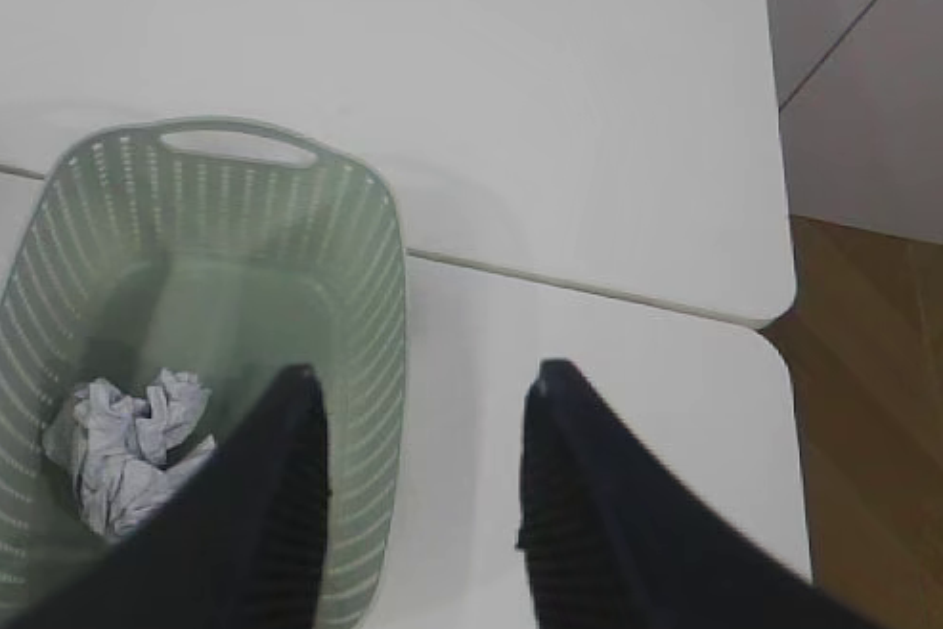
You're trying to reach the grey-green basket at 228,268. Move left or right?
left

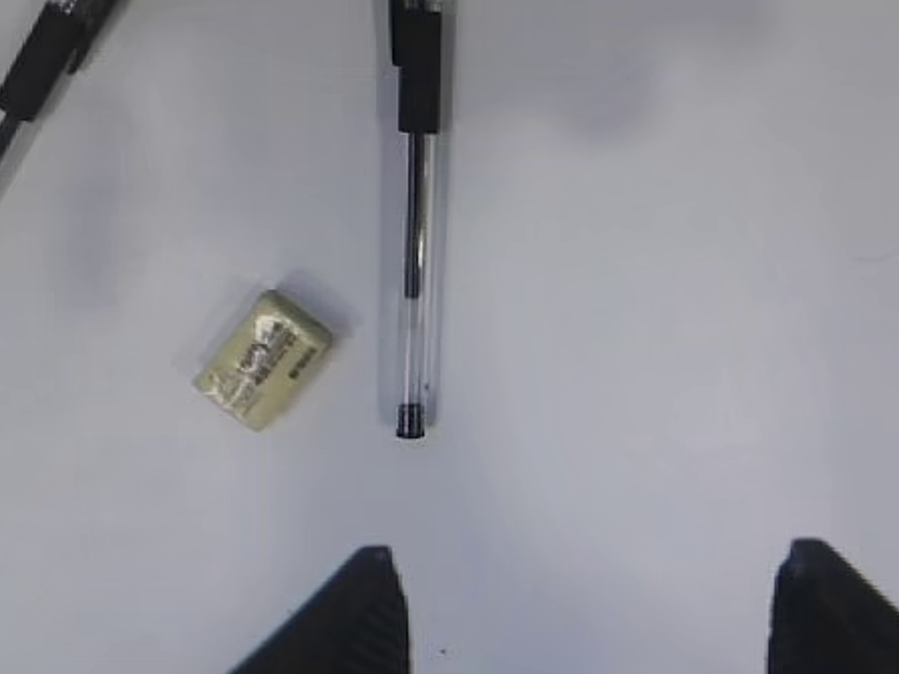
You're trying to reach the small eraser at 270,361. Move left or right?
left

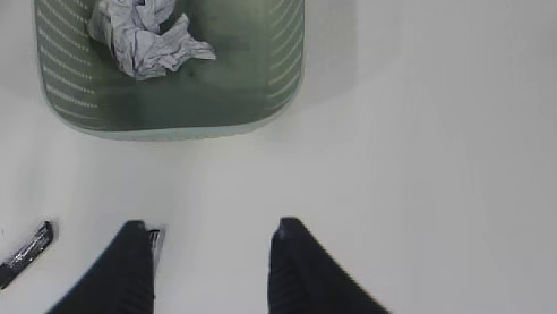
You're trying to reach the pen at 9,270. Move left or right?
left

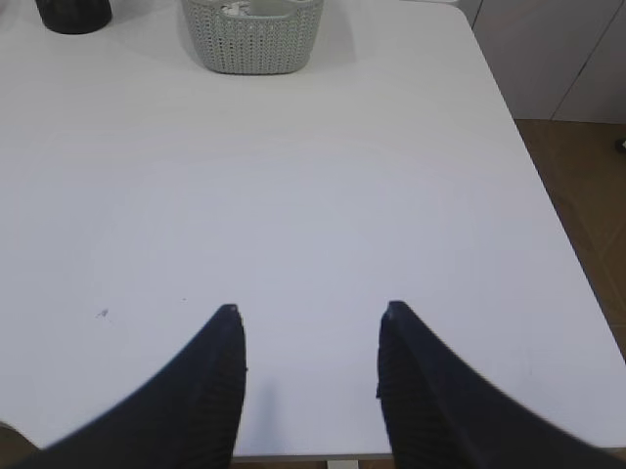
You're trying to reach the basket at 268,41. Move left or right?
left

